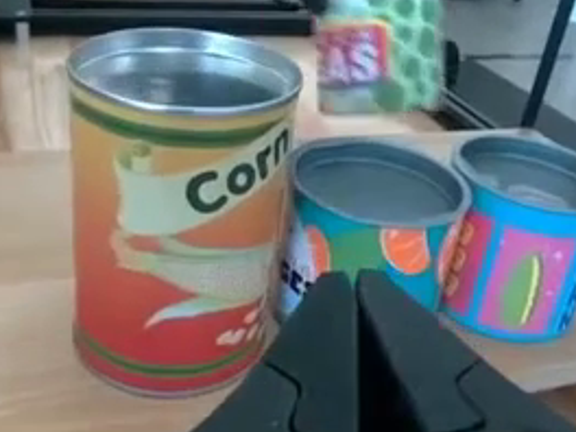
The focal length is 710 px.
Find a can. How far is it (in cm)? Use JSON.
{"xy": [184, 256], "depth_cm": 20.3}
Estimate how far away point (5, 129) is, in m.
0.489
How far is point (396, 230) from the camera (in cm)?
22.8
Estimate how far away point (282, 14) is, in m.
0.760
